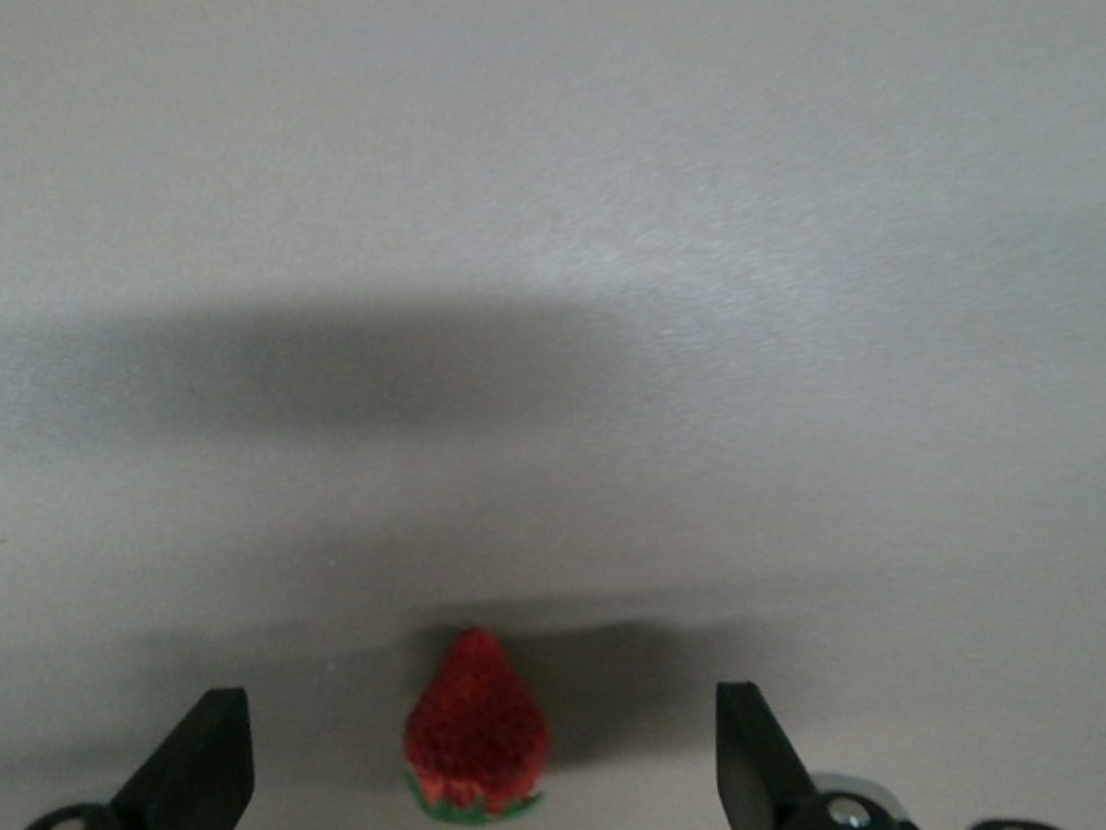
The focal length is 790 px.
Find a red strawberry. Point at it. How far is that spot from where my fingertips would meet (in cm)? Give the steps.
Where the fingertips would meet: at (484, 700), depth ≈ 16.4 cm
Red strawberry: at (475, 734), depth ≈ 16.7 cm
Forward = object depth - fingertip depth = 16.7 - 16.4 = 0.3 cm
Right of the fingertips ≈ -0.2 cm
Down from the fingertips ≈ 0.9 cm
Straight-line distance = √(forward² + right² + down²) = √(0.3² + (-0.2)² + 0.9²) = 1.0 cm
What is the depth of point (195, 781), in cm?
12.5
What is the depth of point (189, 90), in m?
0.17
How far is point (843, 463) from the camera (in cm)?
17.8
